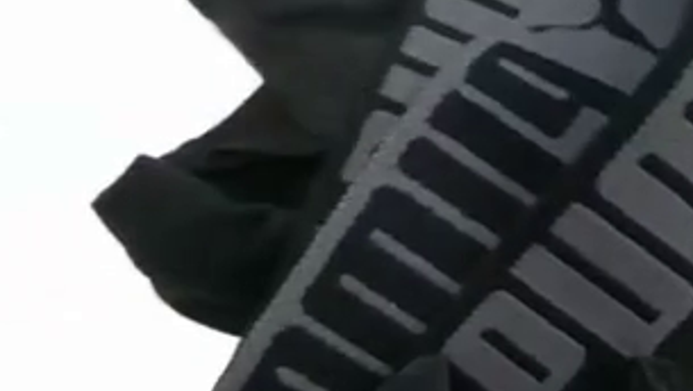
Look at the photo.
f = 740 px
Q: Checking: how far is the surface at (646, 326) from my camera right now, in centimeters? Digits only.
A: 10.4
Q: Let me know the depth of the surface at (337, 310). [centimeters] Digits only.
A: 10.9
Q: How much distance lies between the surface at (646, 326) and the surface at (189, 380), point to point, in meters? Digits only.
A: 0.098
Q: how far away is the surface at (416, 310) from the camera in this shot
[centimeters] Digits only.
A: 10.7
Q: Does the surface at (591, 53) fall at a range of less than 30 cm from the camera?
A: Yes
